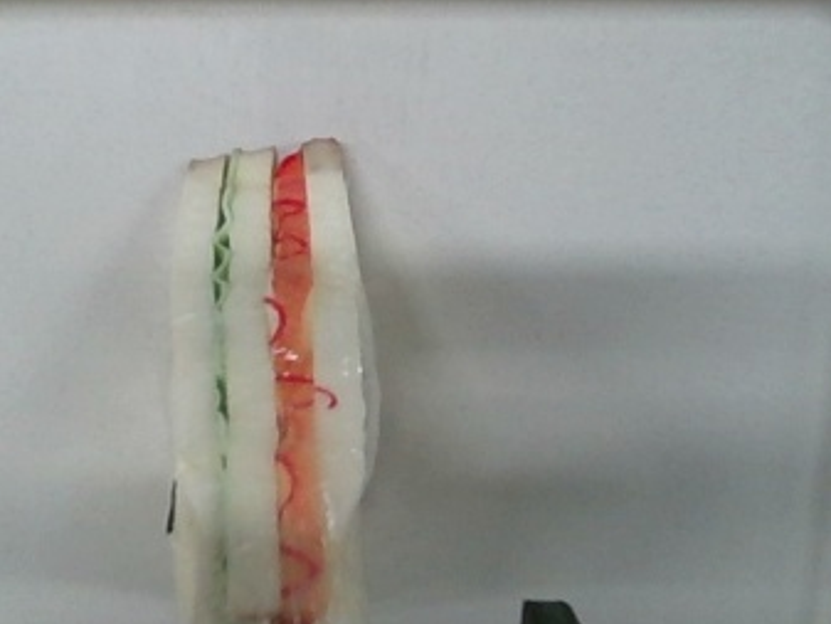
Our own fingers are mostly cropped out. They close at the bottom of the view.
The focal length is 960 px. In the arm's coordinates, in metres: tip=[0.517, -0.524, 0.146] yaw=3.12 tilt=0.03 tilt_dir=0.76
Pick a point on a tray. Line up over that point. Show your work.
Tray: at (642, 193)
Spot straight below the gripper: (267, 492)
Error right in the picture ≈ 0.108 m
Error up in the picture ≈ 0.060 m
Picture right, in the arm's axes = (cos(yaw), sin(yaw)) = (cos(3.12), sin(3.12)) = (-1.000, 0.022)
Picture up, in the arm's axes = (-sin(yaw), cos(yaw)) = (-0.022, -1.000)
Move = error right × picture right + error up × picture up = 0.108 × (-1.000, 0.022) + 0.060 × (-0.022, -1.000) = (-0.109, -0.058) m
Goal = tip + move = (0.517, -0.524) + (-0.109, -0.058) = (0.408, -0.582) m
Length of the move = √((-0.109)² + (-0.058)²) = 0.123 m
Already lined up (within 0.02 m)? 0.123 ≥ 0.02, so no
